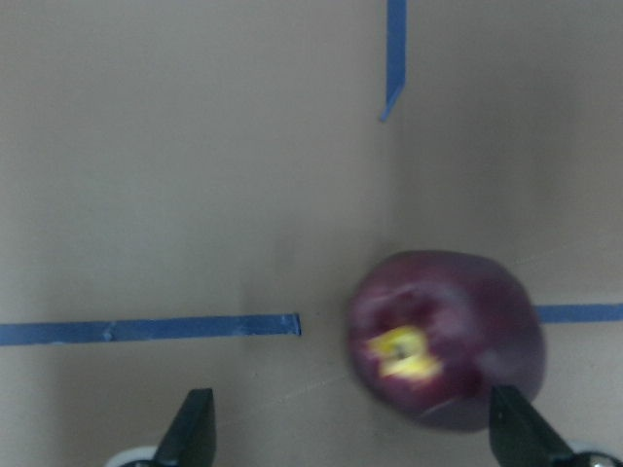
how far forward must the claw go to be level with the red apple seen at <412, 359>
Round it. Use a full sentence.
To be level with the red apple seen at <412, 359>, the gripper must still advance 3 cm.
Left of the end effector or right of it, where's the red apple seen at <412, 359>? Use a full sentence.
From the hand's current position, the red apple seen at <412, 359> is to the right.
